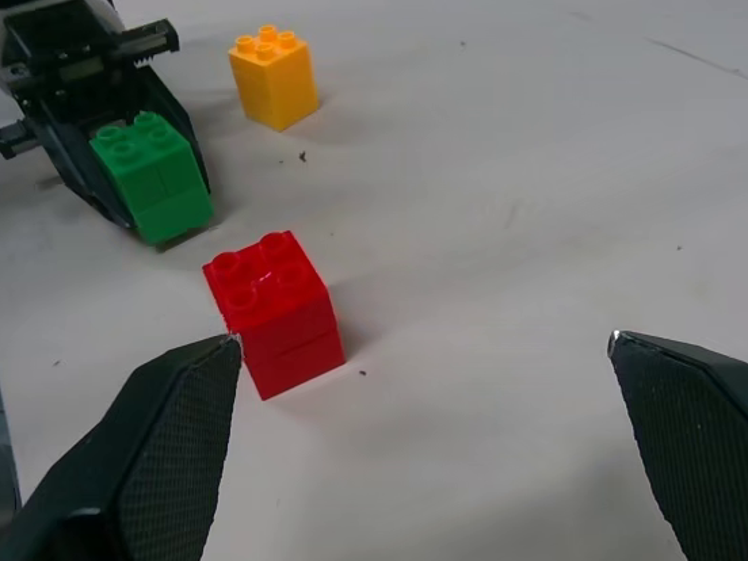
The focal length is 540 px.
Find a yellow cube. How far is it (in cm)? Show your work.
Location: (271, 68)
Edge pixels: (262, 28), (288, 124)
Size in pixels = √((288 - 262)² + (124 - 28)²) = 99 px
True size ≈ 5.0 cm
Distance from the camera = focal length · true size / size in pixels = 540 · 5.0 / 99 = 27.3 cm
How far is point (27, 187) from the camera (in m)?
0.27
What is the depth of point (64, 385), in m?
0.18
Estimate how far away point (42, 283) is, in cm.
21.6
